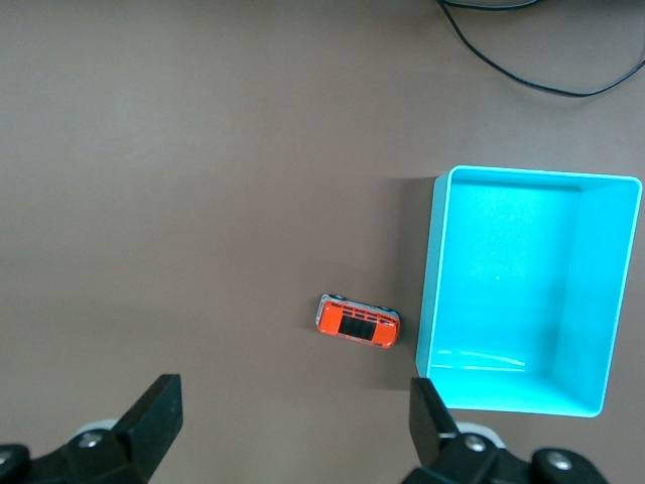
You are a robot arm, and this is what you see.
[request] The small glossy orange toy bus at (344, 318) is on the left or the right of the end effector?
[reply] Right
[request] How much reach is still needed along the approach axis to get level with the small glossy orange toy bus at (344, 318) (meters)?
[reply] 0.383 meters
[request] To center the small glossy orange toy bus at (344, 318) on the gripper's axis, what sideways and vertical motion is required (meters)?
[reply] 0.042 meters to the right, then 0.091 meters down
